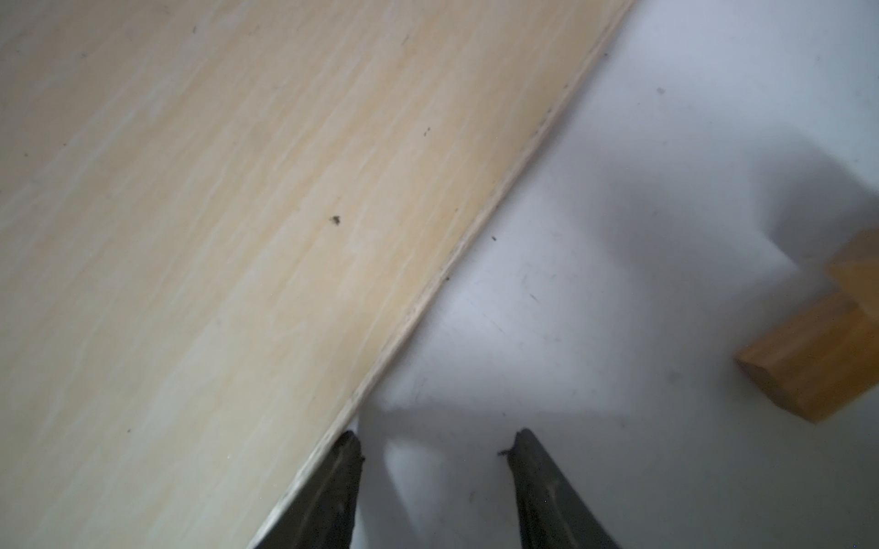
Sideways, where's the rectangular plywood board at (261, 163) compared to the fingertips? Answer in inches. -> 2.2 inches left
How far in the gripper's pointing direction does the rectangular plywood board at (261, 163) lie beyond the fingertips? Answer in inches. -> 1.5 inches
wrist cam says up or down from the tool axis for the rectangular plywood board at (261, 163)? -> up
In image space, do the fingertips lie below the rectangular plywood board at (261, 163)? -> yes
